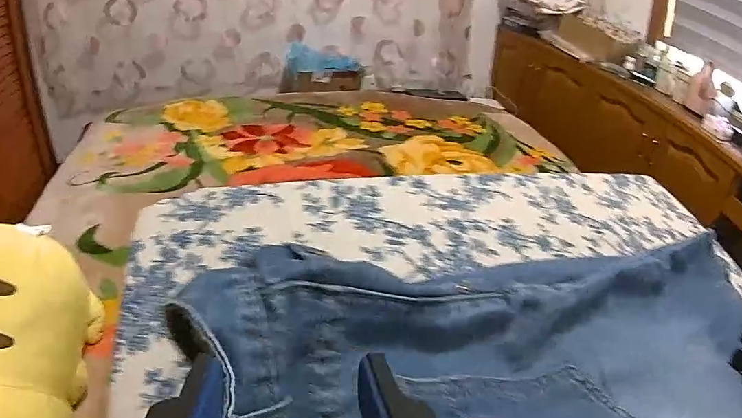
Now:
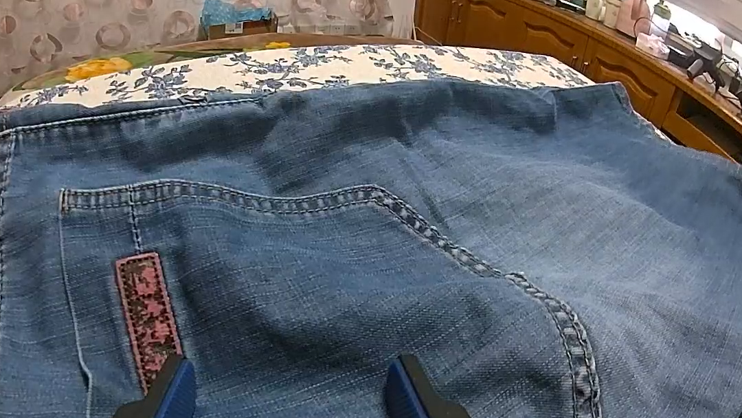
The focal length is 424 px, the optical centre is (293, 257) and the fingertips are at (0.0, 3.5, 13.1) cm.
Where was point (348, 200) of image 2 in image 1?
[561, 383]
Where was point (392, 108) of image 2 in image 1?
[582, 303]
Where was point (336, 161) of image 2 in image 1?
[551, 347]
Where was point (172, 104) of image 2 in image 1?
[449, 288]
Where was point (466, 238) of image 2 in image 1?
[621, 399]
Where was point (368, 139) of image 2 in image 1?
[565, 326]
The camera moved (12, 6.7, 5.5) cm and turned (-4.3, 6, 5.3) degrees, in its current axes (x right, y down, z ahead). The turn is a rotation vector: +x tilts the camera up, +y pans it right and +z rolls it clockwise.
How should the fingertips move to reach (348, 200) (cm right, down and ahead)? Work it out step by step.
In image 1: (561, 383)
Lens distortion: too large to triangulate
Estimated depth ≈ 17.0 cm
Right of the camera = (x - centre x) * depth / focal length = (348 - 293) * 17.0 / 424 = 2.2 cm
Down from the camera = (y - centre y) * depth / focal length = (200 - 257) * 17.0 / 424 = -2.3 cm
From the fingertips = (right, down, depth) - fingertips = (2.2, -2.3, 17.0) - (0.0, 3.5, 13.1) = (2.2, -5.8, 3.9) cm
Is that point where the fingertips would close? no
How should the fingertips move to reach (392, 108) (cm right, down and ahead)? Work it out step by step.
In image 1: (582, 303)
Lens distortion: too large to triangulate
Estimated depth ≈ 19.0 cm
Right of the camera ≈ 4.7 cm
Down from the camera ≈ -7.1 cm
From the fingertips = (right, down, depth) - fingertips = (4.7, -7.1, 19.0) - (0.0, 3.5, 13.1) = (4.7, -10.6, 5.9) cm
Is that point where the fingertips would close? no
